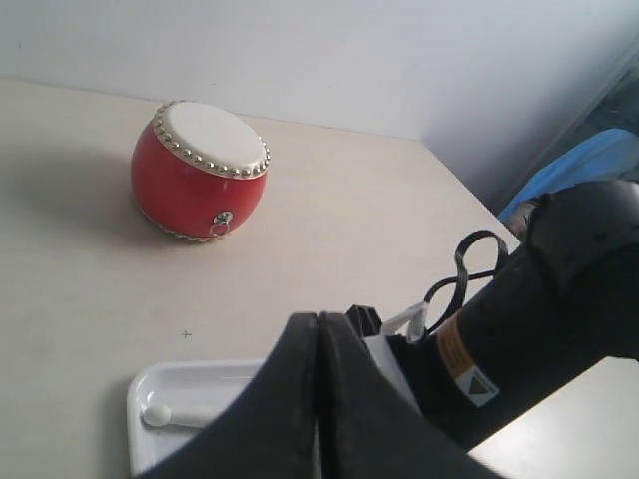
Question: Quick one: the point at (485, 141) or the red drum seen at (200, 170), which is farther out from the camera?
Answer: The point at (485, 141).

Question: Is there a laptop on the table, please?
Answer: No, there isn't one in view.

Question: camera to the point at (367, 82) distance pls
Answer: 871 millimetres.

Question: Give the depth of the point at (176, 290) relative to the camera.
Answer: 462 millimetres.

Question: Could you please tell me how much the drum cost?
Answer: I'm sorry, but I can't tell the drum's price from a photo.

Question: checking depth order, the point at (148, 190) or the point at (372, 178) nearer the camera?
Answer: The point at (148, 190).

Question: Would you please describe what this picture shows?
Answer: A red drum with a pale top and metal studs sits on a light-coloured table, with a white tray holding a white utensil-like object partly hidden behind a dark gripper in the foreground.

